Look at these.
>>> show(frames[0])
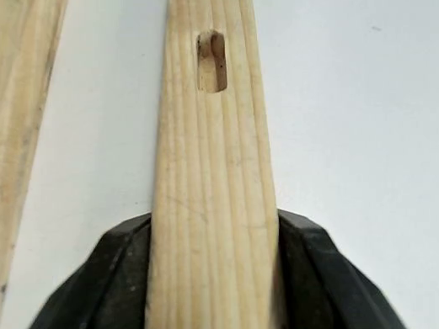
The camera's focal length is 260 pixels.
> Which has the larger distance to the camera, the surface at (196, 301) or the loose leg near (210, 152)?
The loose leg near (210, 152).
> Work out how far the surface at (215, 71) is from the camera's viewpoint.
114 millimetres.
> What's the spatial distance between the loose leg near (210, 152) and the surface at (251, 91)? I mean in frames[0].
30 millimetres.
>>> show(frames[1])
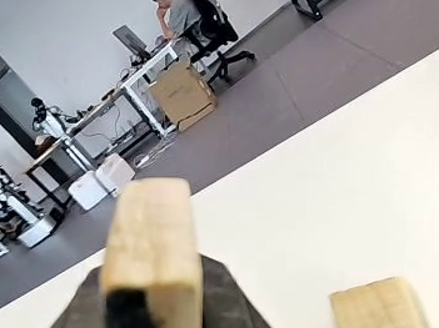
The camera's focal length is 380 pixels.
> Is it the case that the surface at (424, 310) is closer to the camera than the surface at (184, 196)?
No.
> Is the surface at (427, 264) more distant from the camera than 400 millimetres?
No.
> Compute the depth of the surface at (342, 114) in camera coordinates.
412 millimetres.
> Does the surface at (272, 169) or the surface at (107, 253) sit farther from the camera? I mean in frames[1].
The surface at (272, 169).
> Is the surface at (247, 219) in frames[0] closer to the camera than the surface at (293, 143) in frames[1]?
Yes.
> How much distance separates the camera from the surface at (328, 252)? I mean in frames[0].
63 millimetres.
